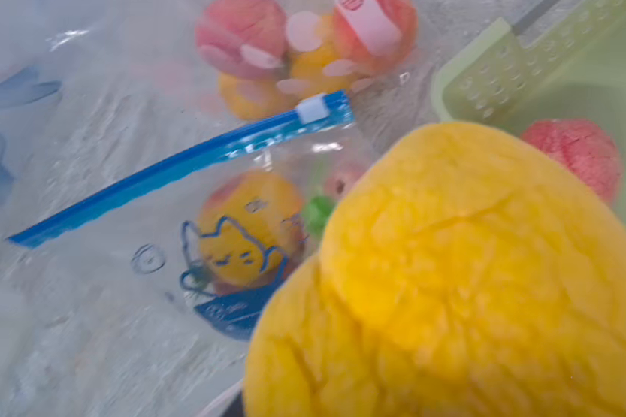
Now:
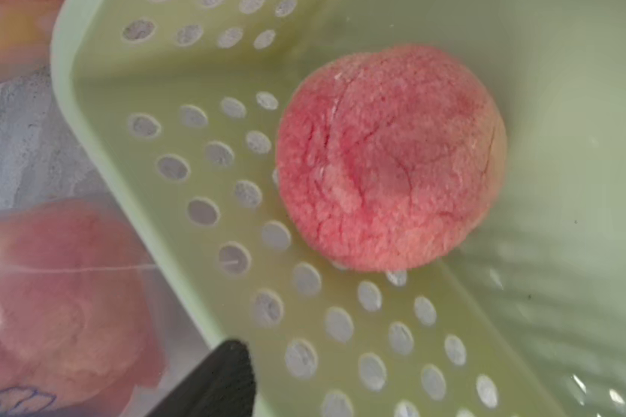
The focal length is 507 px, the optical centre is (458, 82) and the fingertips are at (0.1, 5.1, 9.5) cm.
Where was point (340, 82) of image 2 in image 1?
[556, 122]
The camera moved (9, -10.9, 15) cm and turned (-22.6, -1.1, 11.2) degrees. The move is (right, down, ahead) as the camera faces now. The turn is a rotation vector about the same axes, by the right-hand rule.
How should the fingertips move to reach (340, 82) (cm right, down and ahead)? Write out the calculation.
Same point in image 1: (556, 122)
Lens distortion: small
Corrected for the turn = (556, 122) rotated by (22.6, 1.1, -11.2) degrees = (558, -105)
Parallax in x = 558 - 340 = 218 px
Pixels from centre = 558 - 458 = 100 px
Depth = (focal length × move right - pixels from centre × move ahead) / parallax = (507 × 9 - 100 × 15) / 218 = (4563 - 1500) / 218 = 3063 / 218 = 14.1 cm
Right of the camera = (x - centre x) × depth / focal length = (340 - 458) × 14.1 / 507 = -3.3 cm
Down from the camera = (y - centre y) × depth / focal length = (82 - 82) × 14.1 / 507 = 0.0 cm
From the fingertips = (right, down, depth) - fingertips = (-3.3, 0.0, 14.1) - (0.1, 5.1, 9.5) = (-3.4, -5.1, 4.6) cm
Between the fingers? no
